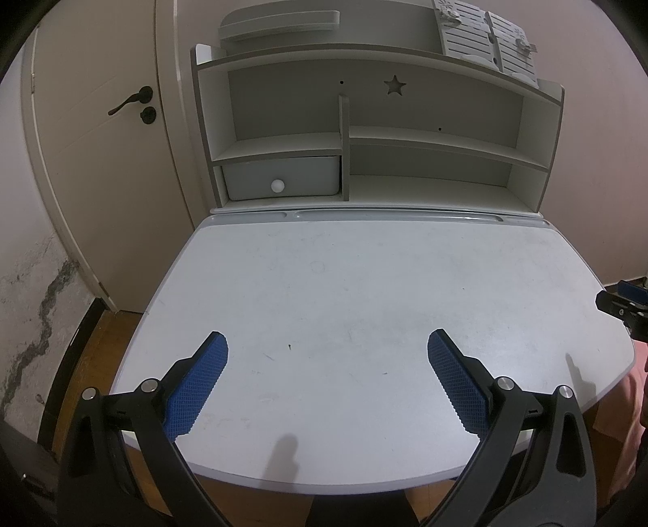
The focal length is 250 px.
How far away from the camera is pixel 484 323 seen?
23.9 cm

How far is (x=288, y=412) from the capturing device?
183 millimetres

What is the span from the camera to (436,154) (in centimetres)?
51.7

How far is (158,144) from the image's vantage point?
52.5 cm

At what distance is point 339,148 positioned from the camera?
0.398 metres

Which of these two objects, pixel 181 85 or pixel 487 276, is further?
pixel 181 85

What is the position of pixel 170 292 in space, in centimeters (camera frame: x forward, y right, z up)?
(29.0, -20.9, -4.0)

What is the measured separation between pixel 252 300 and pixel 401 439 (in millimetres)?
215

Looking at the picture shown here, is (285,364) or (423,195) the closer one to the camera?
(285,364)

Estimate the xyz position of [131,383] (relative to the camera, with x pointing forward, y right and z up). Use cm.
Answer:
(18.6, -21.0, -13.0)

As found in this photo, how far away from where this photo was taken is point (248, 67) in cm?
39.5

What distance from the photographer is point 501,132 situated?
1.486 feet

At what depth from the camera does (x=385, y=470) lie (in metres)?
0.140

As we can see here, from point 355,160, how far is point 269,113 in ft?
0.741

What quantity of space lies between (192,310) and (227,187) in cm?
28.6

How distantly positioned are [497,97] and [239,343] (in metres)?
0.722

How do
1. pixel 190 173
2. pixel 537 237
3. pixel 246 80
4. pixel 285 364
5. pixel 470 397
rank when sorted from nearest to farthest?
pixel 470 397
pixel 285 364
pixel 537 237
pixel 246 80
pixel 190 173

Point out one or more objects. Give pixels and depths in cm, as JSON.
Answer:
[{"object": "dark lever handle", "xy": [143, 95], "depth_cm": 41.1}, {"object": "flat white board", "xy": [364, 290], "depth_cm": 28.8}, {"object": "star cut-out", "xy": [395, 85], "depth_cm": 42.0}, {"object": "round knob", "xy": [281, 182], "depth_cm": 44.2}]
